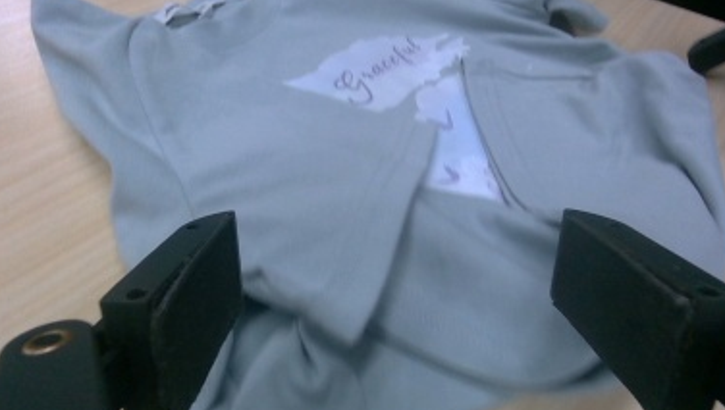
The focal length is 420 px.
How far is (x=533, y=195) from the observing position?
200 millimetres

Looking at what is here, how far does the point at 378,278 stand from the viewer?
0.146 meters

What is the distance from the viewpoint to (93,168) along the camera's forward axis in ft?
0.625

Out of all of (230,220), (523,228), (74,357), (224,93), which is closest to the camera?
(74,357)

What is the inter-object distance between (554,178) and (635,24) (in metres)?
0.223

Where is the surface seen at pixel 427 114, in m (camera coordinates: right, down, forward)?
(0.036, -0.051, 0.234)

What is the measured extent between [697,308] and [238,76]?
233mm

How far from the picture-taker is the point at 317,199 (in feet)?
0.546

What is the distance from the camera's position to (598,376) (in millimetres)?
101

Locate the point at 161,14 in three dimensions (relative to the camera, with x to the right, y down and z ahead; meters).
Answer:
(-0.131, -0.124, 0.268)

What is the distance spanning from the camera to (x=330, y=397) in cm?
12.5

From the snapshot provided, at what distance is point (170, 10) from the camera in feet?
0.883

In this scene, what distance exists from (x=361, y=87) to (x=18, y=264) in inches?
7.22

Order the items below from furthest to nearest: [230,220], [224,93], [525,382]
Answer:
1. [224,93]
2. [525,382]
3. [230,220]

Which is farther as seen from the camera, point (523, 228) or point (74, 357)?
point (523, 228)

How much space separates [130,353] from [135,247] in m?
0.111

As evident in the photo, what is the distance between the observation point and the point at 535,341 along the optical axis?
0.456 feet

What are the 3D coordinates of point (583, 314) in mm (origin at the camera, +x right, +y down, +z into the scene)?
(46, 23, 88)

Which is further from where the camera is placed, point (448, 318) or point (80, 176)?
point (80, 176)

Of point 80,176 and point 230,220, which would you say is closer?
point 230,220

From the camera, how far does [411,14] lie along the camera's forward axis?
29.5 centimetres

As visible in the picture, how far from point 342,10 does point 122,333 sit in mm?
277

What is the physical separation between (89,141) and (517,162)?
0.207 metres
